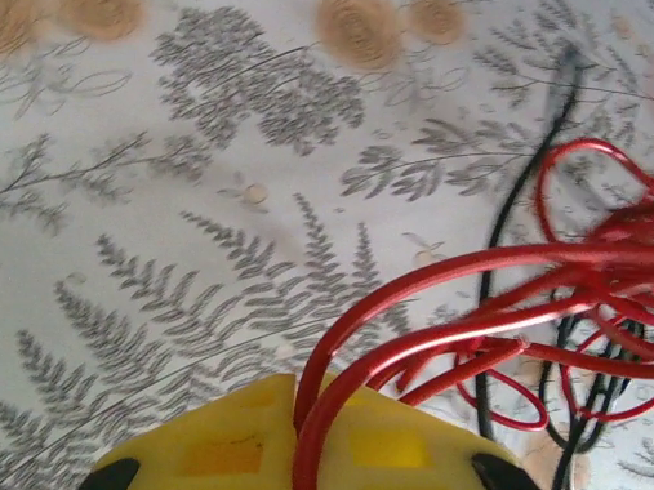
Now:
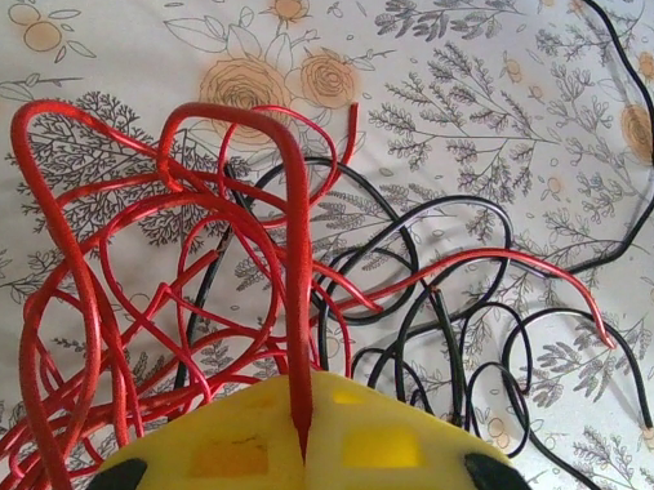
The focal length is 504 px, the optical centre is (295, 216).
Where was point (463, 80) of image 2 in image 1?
[569, 32]
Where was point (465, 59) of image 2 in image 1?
[571, 12]
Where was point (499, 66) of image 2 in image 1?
[607, 22]
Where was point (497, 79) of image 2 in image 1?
[604, 34]
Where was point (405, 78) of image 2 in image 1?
[510, 24]
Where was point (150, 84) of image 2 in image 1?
[275, 5]
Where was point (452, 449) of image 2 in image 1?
on the gripper
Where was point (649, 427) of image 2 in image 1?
out of view
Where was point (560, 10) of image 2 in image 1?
out of view
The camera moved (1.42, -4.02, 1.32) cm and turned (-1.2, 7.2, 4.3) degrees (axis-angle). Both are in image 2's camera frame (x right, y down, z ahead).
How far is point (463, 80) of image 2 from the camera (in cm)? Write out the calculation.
Same point in image 1: (569, 32)
Lens distortion: small
With the camera's turn undone = (569, 32) rotated by (1.2, -7.2, -4.3) degrees = (480, 14)
Shift in y = 14 - 80 = -66 px
Pixels from centre = 14 - 216 = -202 px
Depth = (focal length * move down - pixels from centre * move ahead) / shift = (504 * (-4.02) - (-202) * 1.32) / (-66) = (-2026.08 - (-266.64)) / (-66) = -1759.44 / (-66) = 26.7 cm
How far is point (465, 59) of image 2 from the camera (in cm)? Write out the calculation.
Same point in image 1: (571, 12)
Lens distortion: small
With the camera's turn undone = (571, 12) rotated by (1.2, -7.2, -4.3) degrees = (480, -6)
Shift in y = -6 - 59 = -65 px
Pixels from centre = -6 - 216 = -222 px
Depth = (focal length * move down - pixels from centre * move ahead) / shift = (504 * (-4.02) - (-222) * 1.32) / (-65) = (-2026.08 - (-293.04)) / (-65) = -1733.04 / (-65) = 26.7 cm
